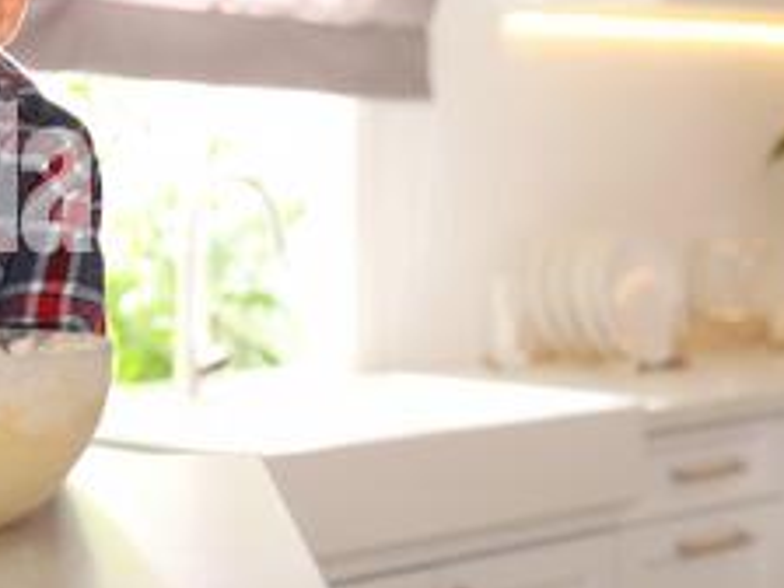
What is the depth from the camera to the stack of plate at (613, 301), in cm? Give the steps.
Opposite edges: (521, 301), (687, 301)
True span parallel to the image plane ≈ 29.4 cm
Span in pixels = 687 - 521 = 166 px
Focal length ≈ 2000 px
Depth = focal length * true span / span in pixels = 2000 * 29.4 / 166 = 354.2 cm
